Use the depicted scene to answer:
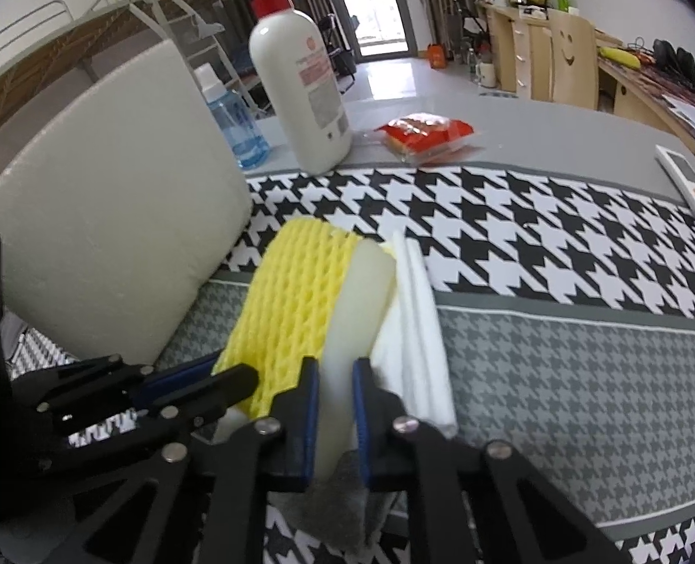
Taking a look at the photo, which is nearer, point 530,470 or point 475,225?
point 530,470

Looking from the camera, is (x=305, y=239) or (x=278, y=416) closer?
(x=278, y=416)

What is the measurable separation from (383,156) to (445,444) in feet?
0.786

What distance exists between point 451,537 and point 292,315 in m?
0.118

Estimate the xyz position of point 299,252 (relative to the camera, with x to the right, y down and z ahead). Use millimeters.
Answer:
(-25, -15, 160)

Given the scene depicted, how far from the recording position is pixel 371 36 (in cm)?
280.0

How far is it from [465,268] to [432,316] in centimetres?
4.6

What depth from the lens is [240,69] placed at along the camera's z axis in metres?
2.357

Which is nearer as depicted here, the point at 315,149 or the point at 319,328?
the point at 319,328

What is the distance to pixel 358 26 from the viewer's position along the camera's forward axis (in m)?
2.710

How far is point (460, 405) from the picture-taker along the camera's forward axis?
0.124 m

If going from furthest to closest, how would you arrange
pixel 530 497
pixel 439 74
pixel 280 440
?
1. pixel 439 74
2. pixel 280 440
3. pixel 530 497

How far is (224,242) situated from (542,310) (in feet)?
0.705

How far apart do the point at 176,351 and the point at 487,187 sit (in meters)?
0.249

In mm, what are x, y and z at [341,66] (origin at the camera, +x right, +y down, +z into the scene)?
(-38, -2242, 2628)

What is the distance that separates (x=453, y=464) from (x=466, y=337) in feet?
0.291

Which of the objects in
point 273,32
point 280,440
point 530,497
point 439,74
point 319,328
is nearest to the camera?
point 530,497

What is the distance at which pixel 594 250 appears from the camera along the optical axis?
0.147m

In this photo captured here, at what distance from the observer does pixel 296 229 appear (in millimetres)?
170

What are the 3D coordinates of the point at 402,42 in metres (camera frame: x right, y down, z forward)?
(0.680, -2.813, 2.759)

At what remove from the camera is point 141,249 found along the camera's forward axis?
15.5 centimetres

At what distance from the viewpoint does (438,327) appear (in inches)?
5.29

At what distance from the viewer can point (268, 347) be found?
0.140 metres
